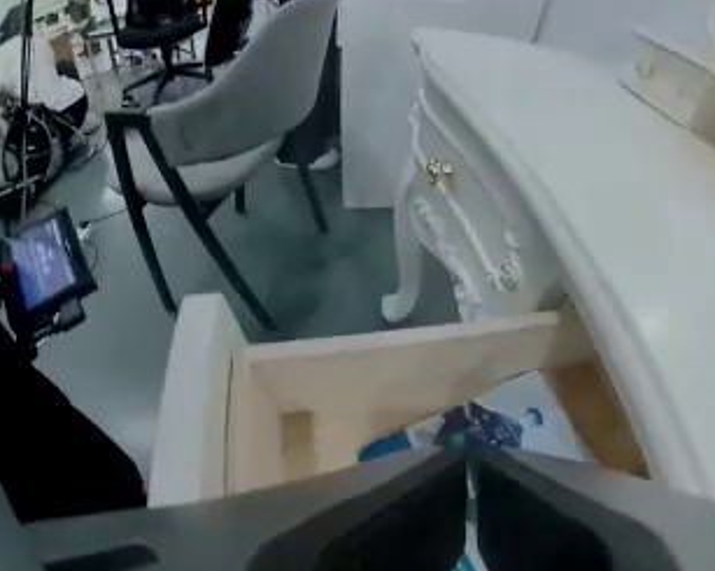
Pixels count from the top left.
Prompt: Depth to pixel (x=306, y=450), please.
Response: 0.227 metres

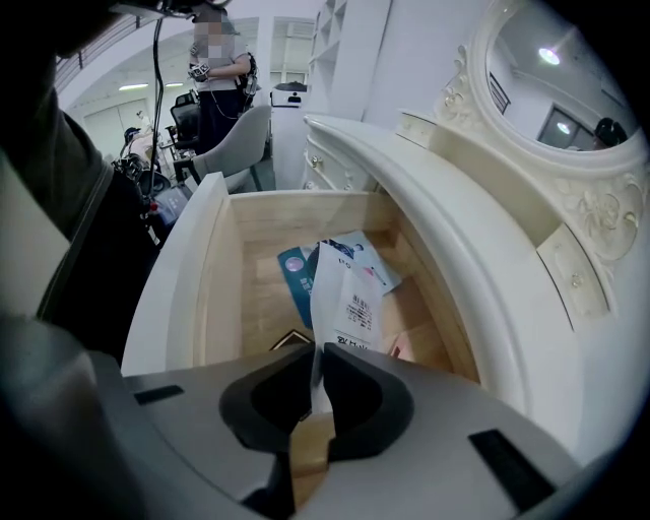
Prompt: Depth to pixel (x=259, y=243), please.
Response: 0.217 metres

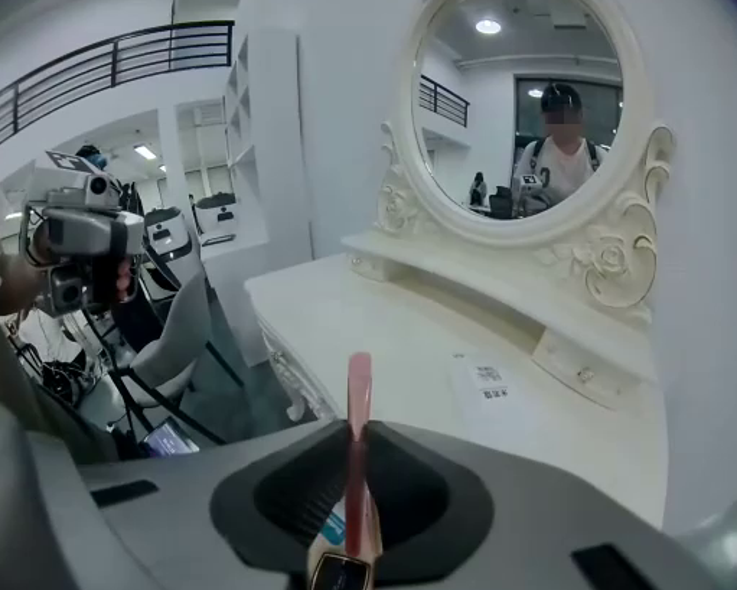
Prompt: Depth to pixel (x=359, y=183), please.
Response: 0.784 metres

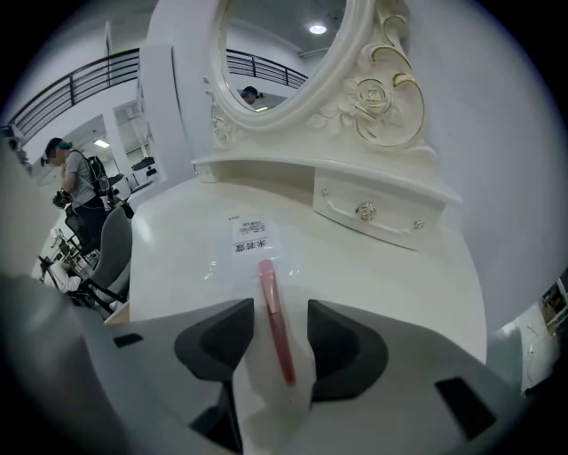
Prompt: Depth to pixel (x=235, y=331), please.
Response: 0.072 metres

